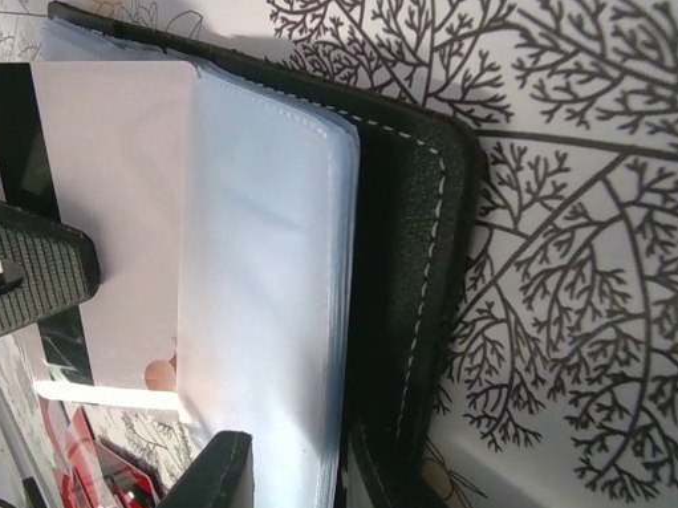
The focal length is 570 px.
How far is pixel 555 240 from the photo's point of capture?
65 mm

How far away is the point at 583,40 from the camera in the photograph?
0.058m

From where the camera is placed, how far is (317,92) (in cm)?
8.5

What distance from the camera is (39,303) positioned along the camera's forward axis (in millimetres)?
125

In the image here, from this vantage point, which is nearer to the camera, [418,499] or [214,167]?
[418,499]

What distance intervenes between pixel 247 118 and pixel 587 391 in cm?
6.2

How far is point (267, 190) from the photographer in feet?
0.300

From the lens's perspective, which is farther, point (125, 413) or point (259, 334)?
point (125, 413)

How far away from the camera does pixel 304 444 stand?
10.1 cm

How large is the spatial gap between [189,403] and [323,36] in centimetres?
9.4

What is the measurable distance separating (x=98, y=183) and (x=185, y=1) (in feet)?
0.136

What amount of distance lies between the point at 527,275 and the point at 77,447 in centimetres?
31.3

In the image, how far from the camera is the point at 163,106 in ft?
0.356

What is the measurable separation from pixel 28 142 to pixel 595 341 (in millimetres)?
112

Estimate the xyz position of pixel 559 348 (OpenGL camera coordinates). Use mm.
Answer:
(25, -11, -68)

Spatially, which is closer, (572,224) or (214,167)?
(572,224)

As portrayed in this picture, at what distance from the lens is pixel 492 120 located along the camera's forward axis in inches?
2.66

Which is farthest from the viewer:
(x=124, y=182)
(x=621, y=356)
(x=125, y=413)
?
(x=125, y=413)

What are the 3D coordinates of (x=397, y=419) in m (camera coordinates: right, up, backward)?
(0.009, -0.025, -0.087)

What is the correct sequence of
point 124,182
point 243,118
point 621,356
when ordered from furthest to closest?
point 124,182 > point 243,118 > point 621,356

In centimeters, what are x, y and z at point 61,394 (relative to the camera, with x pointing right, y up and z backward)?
(-7.5, -3.8, -14.7)

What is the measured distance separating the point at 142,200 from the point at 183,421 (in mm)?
59

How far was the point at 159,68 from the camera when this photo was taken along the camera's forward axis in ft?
0.348
